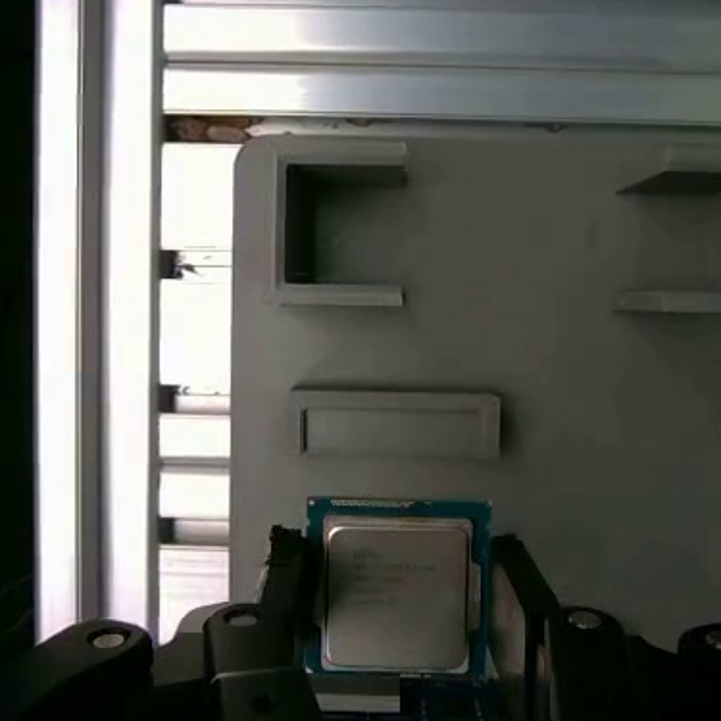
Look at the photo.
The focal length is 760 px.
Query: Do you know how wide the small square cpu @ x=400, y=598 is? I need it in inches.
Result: Looks like 1.3 in.
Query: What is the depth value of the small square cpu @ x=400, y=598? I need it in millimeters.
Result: It's 154 mm away.
